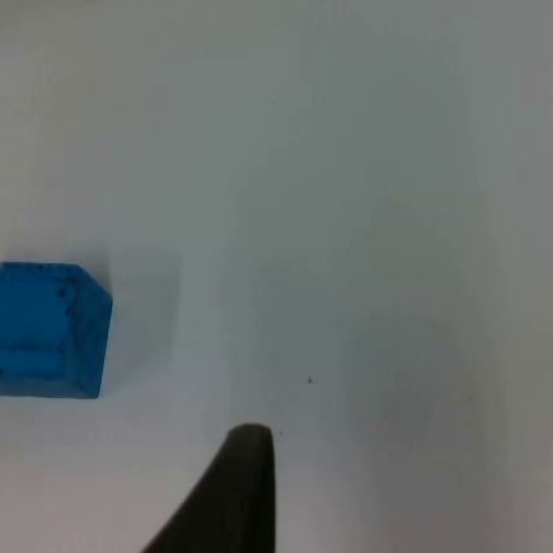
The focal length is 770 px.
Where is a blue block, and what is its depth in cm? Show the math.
Pixel: (24, 328)
Edge pixels: (21, 396), (36, 262)
Size in the image = sqrt((36 - 21)**2 + (396 - 262)**2) = 135 px
Real size ~ 6.2 cm
Distance from the camera = focal length * real size / size in the image = 770 * 6.2 / 135 = 35.4 cm
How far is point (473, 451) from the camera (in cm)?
34.8
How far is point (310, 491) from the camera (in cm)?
34.4
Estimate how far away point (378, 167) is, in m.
0.40
